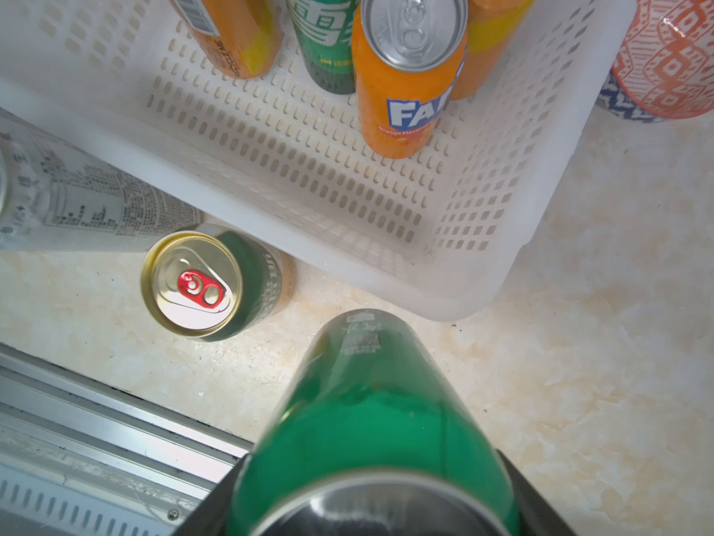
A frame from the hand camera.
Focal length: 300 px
Prompt: depth of the point at (574, 463)
Response: The point at (574, 463) sits about 28 centimeters away.

Prompt: Along the viewing direction, how far away is the point at (292, 227)?
Response: I'd estimate 18 centimeters.

Prompt: How much distance lies between the point at (88, 187) and the point at (143, 110), point to point?
Response: 14 centimeters or so.

Prompt: Is the point at (143, 110) more than 50 centimeters from where the picture was taken? Write 1 for yes and 0 for no.
Response: 0

Prompt: How much distance separates the camera from the point at (88, 187)?
Response: Roughly 16 centimeters.

Prompt: Give an estimate of the distance between the point at (540, 454) and the point at (323, 276).
Response: Just about 27 centimeters.

Prompt: how much further back is the point at (323, 276) compared to the point at (363, 33)
Response: The point at (323, 276) sits 12 centimeters further back.

Prompt: Looking at this photo, what's the depth of the point at (540, 454)?
Response: Maybe 28 centimeters.

